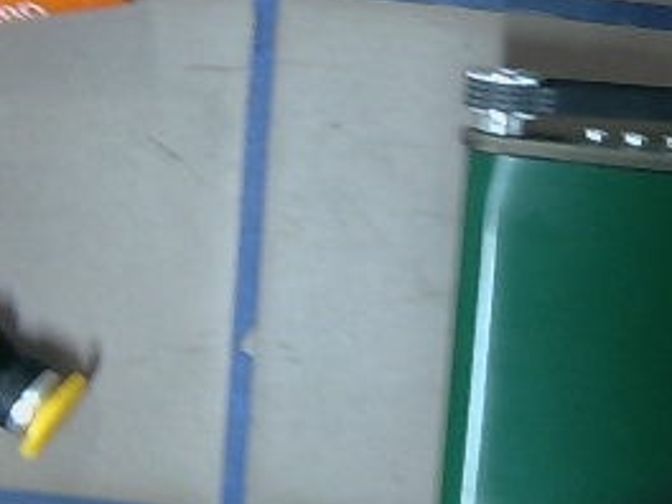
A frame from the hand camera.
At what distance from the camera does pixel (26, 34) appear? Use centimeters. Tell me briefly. 49.5 cm from the camera.
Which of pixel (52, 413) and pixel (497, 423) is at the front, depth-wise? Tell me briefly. Closer: pixel (497, 423)
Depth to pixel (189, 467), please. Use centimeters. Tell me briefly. Close to 53.4 cm.
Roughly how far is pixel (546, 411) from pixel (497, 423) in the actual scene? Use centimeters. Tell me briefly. I'd say 1.8 cm.
